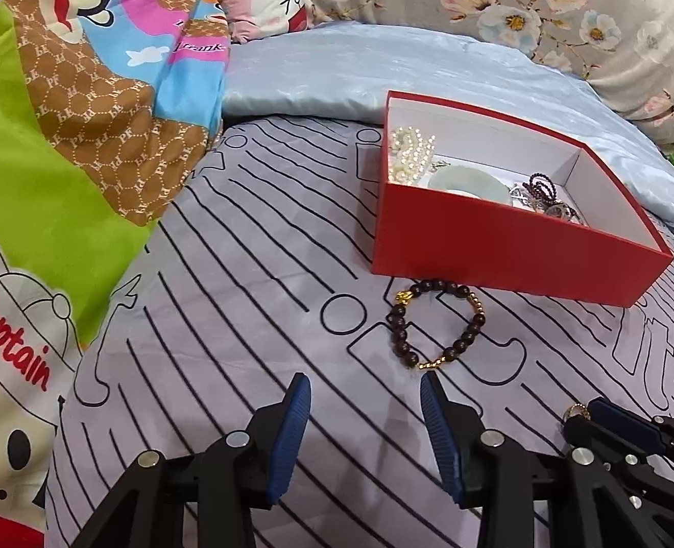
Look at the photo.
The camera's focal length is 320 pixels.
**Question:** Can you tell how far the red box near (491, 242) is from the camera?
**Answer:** Approx. 15.8 centimetres.

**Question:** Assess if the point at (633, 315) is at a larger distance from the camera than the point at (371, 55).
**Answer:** No.

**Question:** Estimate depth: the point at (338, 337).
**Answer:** Approx. 16.2 centimetres.

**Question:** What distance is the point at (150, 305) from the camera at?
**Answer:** Approx. 16.7 centimetres.

